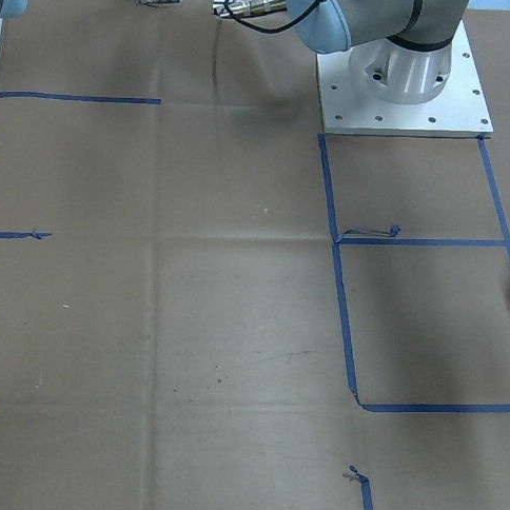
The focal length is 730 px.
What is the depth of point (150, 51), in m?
1.141
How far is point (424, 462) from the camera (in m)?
0.837
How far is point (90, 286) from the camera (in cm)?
93.7
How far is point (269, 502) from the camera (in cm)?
80.5
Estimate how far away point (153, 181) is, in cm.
101.8
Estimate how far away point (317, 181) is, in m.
1.031
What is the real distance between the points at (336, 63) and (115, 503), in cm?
73.4
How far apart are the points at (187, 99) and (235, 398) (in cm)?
48.0
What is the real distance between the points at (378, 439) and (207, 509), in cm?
21.5
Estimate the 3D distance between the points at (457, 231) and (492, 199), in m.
0.085
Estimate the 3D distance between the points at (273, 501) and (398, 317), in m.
0.289
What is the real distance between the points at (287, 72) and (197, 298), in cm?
41.9
